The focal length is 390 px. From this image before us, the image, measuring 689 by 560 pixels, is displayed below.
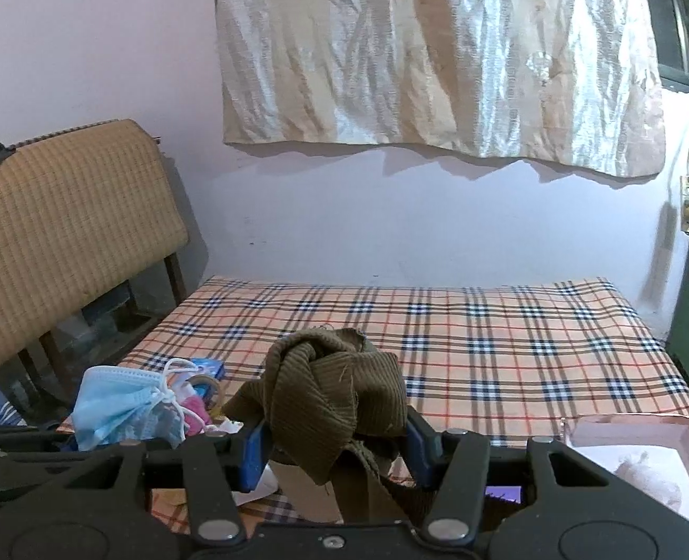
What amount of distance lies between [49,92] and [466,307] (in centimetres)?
168.7

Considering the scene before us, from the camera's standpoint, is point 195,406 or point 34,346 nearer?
point 195,406

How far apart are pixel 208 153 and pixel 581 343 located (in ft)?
3.658

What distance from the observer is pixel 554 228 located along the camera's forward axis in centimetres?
96.9

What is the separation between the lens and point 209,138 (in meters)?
1.117

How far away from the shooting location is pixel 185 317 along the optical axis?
2.225ft

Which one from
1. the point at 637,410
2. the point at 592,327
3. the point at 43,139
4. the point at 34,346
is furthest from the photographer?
the point at 34,346

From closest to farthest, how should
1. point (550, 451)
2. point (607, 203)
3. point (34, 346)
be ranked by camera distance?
point (550, 451)
point (607, 203)
point (34, 346)

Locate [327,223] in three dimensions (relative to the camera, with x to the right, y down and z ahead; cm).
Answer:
(-4.8, -16.5, 114.5)

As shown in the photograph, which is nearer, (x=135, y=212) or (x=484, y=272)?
(x=135, y=212)

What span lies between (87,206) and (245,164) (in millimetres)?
487

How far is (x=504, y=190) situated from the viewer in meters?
0.973

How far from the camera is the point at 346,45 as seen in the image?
0.908 m

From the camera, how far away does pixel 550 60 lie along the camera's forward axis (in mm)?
797

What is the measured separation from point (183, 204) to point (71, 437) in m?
1.205

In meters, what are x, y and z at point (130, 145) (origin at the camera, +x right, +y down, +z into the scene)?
(-0.581, -0.387, 0.924)

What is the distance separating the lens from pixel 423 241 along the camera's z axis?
1.089 meters

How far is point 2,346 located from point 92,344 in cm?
84.0

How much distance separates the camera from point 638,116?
76.2 cm

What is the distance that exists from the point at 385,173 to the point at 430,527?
1.047 metres

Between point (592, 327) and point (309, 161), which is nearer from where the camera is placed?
point (592, 327)

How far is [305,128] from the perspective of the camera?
0.991 m

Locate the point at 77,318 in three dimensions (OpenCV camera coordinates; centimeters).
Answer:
(-106.4, 12.6, 130.4)
